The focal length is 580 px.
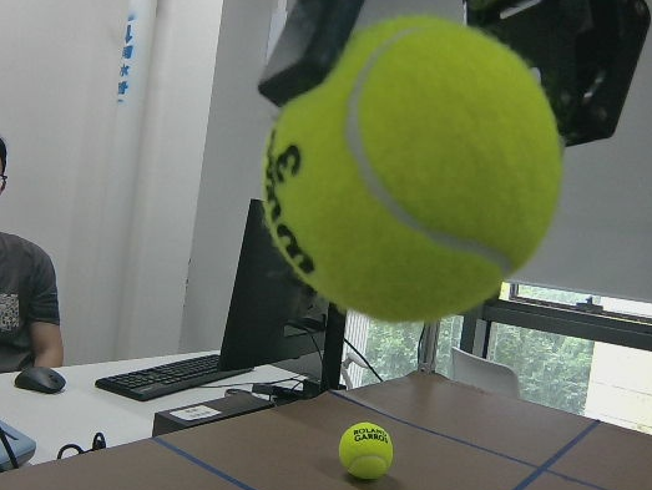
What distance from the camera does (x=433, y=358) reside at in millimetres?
1384

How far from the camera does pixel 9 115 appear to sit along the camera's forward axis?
2.398 metres

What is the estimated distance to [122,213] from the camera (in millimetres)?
2564

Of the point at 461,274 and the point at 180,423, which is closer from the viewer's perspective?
the point at 461,274

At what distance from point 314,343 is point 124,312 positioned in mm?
1656

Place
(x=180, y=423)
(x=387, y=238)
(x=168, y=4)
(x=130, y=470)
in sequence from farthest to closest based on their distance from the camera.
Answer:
1. (x=168, y=4)
2. (x=180, y=423)
3. (x=130, y=470)
4. (x=387, y=238)

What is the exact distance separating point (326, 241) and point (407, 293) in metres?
0.020

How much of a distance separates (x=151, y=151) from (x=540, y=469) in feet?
7.162

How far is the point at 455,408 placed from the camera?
3.642ft

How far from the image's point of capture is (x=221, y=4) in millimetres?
2412

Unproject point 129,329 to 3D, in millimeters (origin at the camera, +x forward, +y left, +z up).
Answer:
(2587, 885, -382)

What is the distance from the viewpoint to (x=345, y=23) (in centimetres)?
12.7

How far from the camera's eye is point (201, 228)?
96.87 inches

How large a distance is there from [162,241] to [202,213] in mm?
226

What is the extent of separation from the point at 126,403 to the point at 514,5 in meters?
1.202

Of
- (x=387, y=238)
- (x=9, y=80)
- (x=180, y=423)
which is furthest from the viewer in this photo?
(x=9, y=80)

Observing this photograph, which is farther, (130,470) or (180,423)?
(180,423)

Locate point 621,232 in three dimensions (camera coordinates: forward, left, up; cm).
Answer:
(237.6, -120.5, 5.1)

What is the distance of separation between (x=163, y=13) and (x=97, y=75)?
0.429 meters

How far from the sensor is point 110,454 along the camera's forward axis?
0.697 meters

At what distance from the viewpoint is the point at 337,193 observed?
11.4 centimetres

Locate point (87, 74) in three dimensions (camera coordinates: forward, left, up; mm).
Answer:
(2640, 1091, 783)

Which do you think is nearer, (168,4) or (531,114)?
(531,114)
